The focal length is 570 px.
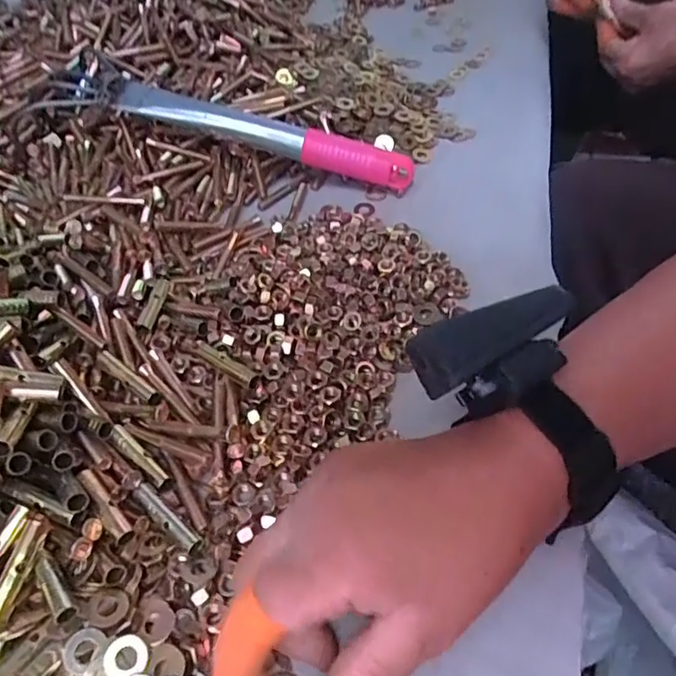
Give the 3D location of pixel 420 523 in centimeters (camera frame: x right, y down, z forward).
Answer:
(2.9, 6.5, 20.0)

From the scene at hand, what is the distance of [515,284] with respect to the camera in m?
0.405

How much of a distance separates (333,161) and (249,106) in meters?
0.106

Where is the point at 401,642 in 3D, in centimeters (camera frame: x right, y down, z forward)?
(2.3, 10.9, 20.2)

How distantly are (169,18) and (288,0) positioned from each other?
18.5 centimetres

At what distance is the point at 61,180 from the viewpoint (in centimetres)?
45.3

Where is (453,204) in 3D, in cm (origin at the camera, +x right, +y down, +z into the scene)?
(8.8, -10.3, 43.6)

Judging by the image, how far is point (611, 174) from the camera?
49.4cm

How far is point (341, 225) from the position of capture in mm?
395

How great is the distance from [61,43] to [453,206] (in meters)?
0.400

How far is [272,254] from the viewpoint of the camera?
0.378 meters

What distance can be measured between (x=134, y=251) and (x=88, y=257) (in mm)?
32

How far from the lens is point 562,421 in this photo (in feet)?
0.745

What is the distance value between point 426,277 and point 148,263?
0.611 ft

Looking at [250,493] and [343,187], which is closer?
[250,493]

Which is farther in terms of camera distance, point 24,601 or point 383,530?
point 24,601

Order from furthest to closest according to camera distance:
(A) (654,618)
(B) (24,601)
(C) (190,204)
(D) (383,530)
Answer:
(C) (190,204) > (A) (654,618) > (B) (24,601) > (D) (383,530)

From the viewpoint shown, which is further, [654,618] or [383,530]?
[654,618]

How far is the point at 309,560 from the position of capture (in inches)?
7.73

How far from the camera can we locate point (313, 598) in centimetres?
19.4

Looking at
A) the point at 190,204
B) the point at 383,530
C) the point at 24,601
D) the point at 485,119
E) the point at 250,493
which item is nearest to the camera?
the point at 383,530

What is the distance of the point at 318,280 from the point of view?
35.7 cm

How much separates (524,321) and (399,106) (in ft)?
1.064
